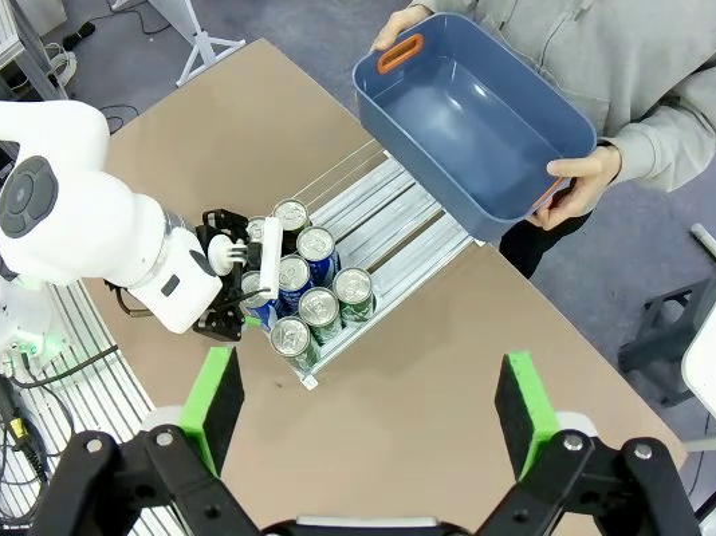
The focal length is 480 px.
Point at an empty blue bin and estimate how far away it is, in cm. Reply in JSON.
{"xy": [475, 131], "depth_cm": 65.1}
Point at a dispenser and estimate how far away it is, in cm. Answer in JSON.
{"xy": [380, 212], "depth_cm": 81.5}
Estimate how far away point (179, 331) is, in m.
0.411
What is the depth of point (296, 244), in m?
0.647
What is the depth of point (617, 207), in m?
1.815
